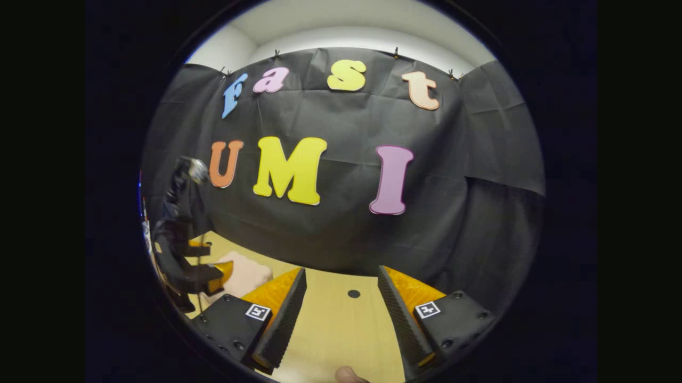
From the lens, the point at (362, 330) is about 44.5 centimetres away.
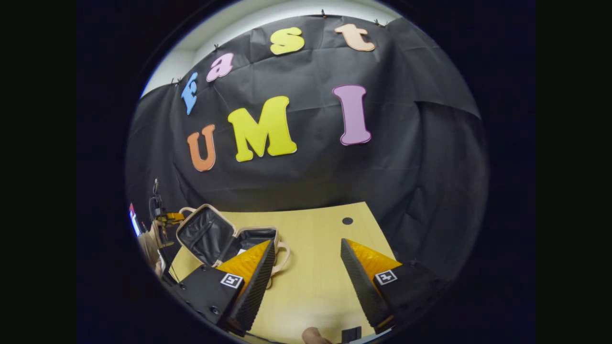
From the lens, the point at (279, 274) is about 51.0 centimetres away.
